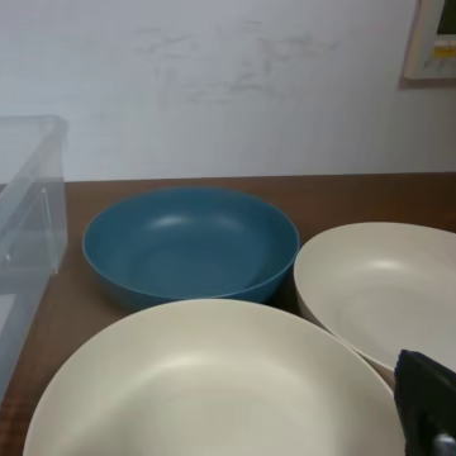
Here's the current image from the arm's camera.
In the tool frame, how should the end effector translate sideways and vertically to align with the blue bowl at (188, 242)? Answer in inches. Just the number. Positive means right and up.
0.4, -5.3
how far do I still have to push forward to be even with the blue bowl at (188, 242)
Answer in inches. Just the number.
13.3
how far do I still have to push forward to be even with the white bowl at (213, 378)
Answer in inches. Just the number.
5.8
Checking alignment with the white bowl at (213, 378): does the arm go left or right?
right
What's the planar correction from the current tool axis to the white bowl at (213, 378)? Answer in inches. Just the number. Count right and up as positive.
1.0, -5.7
